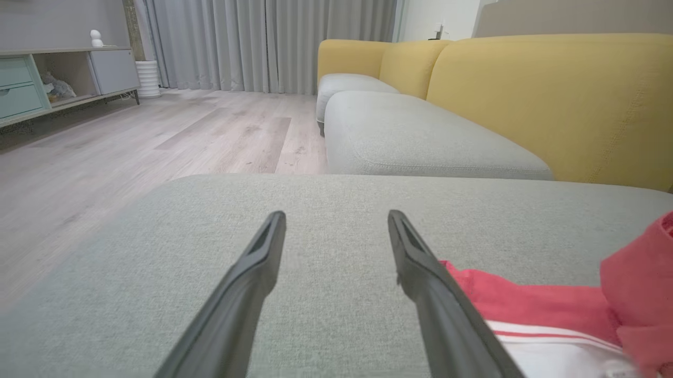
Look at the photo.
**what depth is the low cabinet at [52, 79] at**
1.701 m

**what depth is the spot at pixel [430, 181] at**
0.436 m

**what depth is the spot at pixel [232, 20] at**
3.038 m

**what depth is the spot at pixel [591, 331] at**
0.177 m

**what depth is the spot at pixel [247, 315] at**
0.066 m

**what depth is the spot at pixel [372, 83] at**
1.988 m

